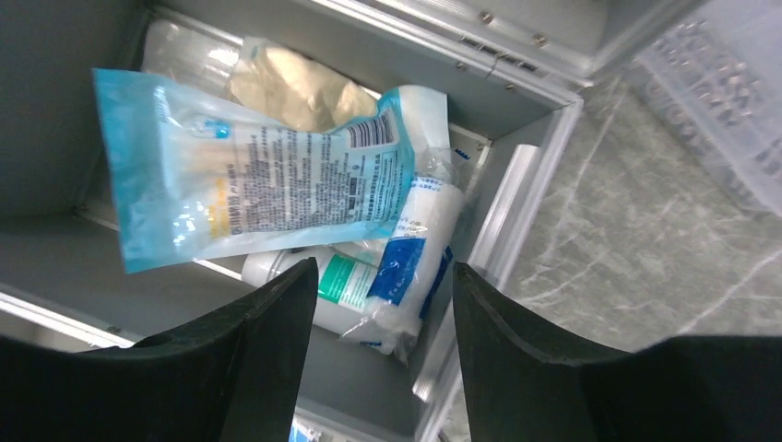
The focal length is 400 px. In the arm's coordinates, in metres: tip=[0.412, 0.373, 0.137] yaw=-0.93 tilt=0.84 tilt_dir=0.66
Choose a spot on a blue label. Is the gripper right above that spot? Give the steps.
Blue label: at (415, 252)
Spot straight below the gripper: (391, 250)
Offset right in the picture: about 0.013 m
Offset up in the picture: about -0.001 m
Picture right, in the arm's axes = (cos(yaw), sin(yaw)) = (cos(-0.93), sin(-0.93)) = (0.598, -0.802)
Picture up, in the arm's axes = (-sin(yaw), cos(yaw)) = (0.802, 0.598)
Move = offset right * picture right + offset up * picture up = 0.013 * (0.598, -0.802) + (-0.001) * (0.802, 0.598) = (0.007, -0.011) m
Goal = tip + move = (0.412, 0.373) + (0.007, -0.011) = (0.419, 0.362) m
Length of the move = sqrt(0.007^2 + (-0.011)^2) = 0.013 m
Lined up (within 0.02 m)? 0.013 < 0.02, so yes
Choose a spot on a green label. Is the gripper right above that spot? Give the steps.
Green label: at (326, 282)
Spot straight below the gripper: (391, 250)
Offset right in the picture: about -0.037 m
Offset up in the picture: about -0.020 m
Picture right, in the arm's axes = (cos(yaw), sin(yaw)) = (cos(-0.93), sin(-0.93)) = (0.598, -0.802)
Picture up, in the arm's axes = (-sin(yaw), cos(yaw)) = (0.802, 0.598)
Move = offset right * picture right + offset up * picture up = -0.037 * (0.598, -0.802) + (-0.020) * (0.802, 0.598) = (-0.038, 0.018) m
Goal = tip + move = (0.412, 0.373) + (-0.038, 0.018) = (0.374, 0.391) m
Length of the move = sqrt((-0.038)^2 + 0.018^2) = 0.042 m
Lined up (within 0.02 m)? 0.042 >= 0.02, so no
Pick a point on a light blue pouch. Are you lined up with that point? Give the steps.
Light blue pouch: at (250, 184)
Spot straight below the gripper: (391, 250)
Offset right in the picture: about -0.071 m
Offset up in the picture: about 0.034 m
Picture right, in the arm's axes = (cos(yaw), sin(yaw)) = (cos(-0.93), sin(-0.93)) = (0.598, -0.802)
Picture up, in the arm's axes = (-sin(yaw), cos(yaw)) = (0.802, 0.598)
Move = offset right * picture right + offset up * picture up = -0.071 * (0.598, -0.802) + 0.034 * (0.802, 0.598) = (-0.015, 0.077) m
Goal = tip + move = (0.412, 0.373) + (-0.015, 0.077) = (0.397, 0.450) m
Length of the move = sqrt((-0.015)^2 + 0.077^2) = 0.078 m
Lined up (within 0.02 m)? 0.078 >= 0.02, so no
